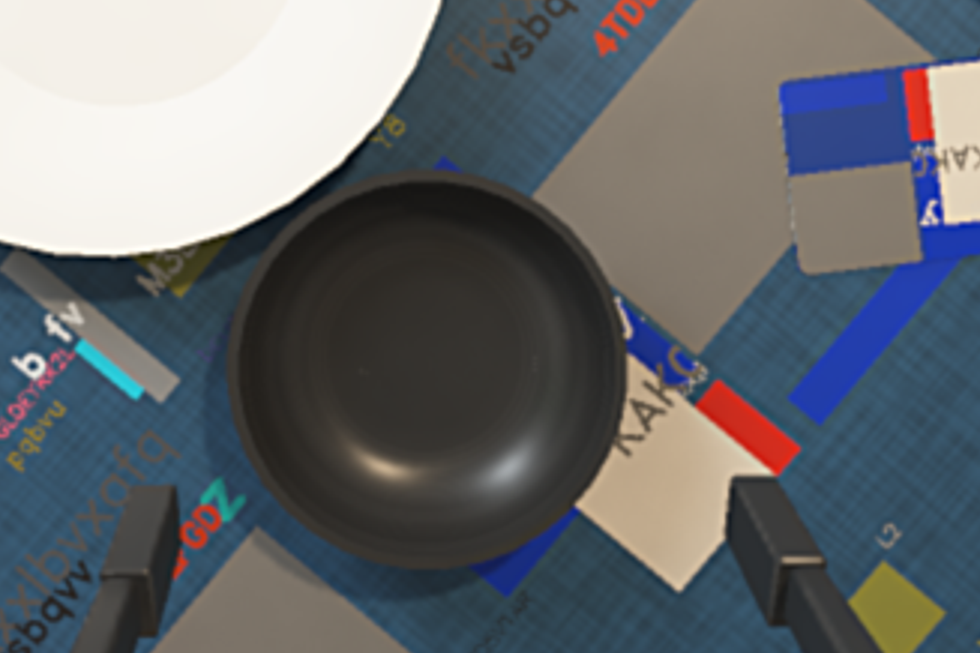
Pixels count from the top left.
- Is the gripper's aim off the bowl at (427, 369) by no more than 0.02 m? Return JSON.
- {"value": false}
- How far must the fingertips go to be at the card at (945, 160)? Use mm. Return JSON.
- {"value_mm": 198}
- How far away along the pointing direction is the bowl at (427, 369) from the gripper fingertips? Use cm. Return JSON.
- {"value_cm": 11.5}
